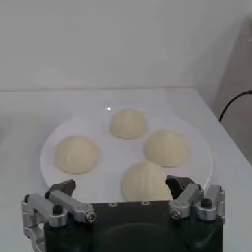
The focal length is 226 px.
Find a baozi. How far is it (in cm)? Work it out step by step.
Location: (76, 153)
Edge pixels: (55, 154), (97, 154)
Apparent span = 97 - 55 = 42 px
Physical span ≈ 8.1 cm
Distance = focal length × physical span / apparent span = 226 × 8.1 / 42 = 43.6 cm
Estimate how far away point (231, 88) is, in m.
0.700
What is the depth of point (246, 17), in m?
0.579
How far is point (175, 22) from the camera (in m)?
0.594
